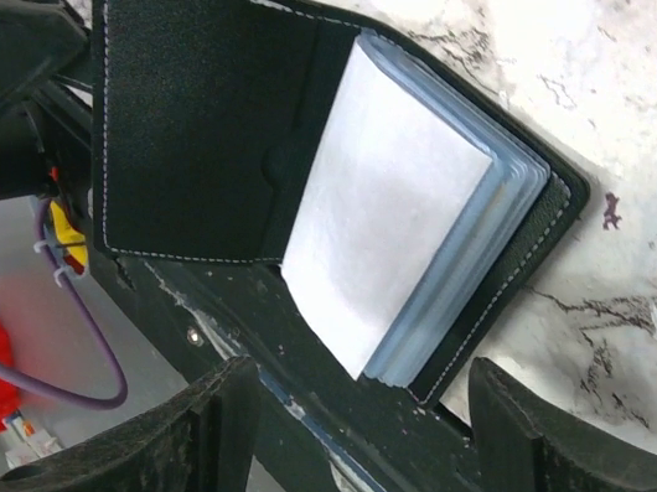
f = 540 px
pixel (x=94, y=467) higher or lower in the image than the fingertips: lower
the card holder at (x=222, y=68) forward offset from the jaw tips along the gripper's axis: 7.1 cm
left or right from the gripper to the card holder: left
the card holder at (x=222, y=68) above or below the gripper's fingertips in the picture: above
